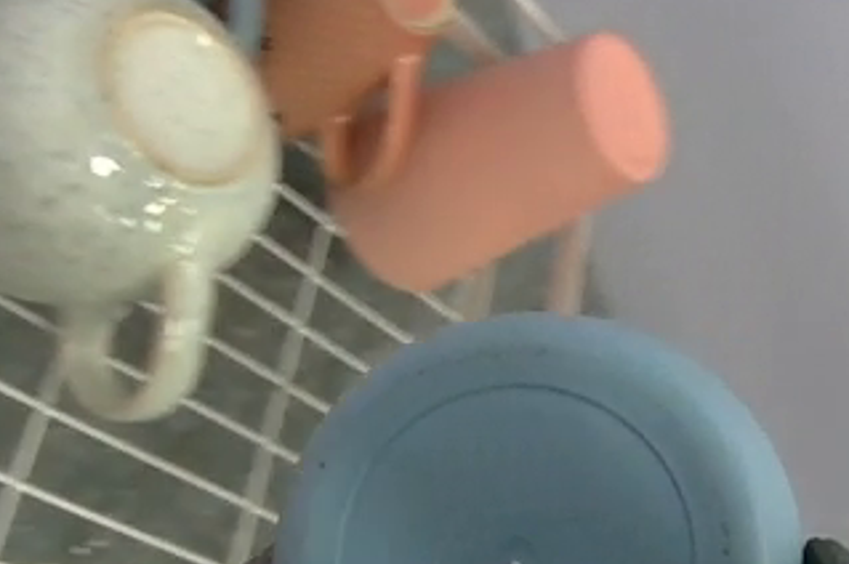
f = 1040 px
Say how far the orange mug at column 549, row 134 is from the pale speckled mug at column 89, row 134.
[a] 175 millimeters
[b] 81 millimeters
a
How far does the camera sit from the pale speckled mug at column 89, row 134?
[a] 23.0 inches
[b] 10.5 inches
b
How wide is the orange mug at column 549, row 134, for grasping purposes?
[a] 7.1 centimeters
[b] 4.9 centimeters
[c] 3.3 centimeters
a
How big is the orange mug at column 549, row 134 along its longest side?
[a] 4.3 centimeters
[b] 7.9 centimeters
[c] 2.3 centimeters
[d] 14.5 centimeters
d
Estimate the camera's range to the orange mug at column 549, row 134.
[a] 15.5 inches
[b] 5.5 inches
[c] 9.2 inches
a
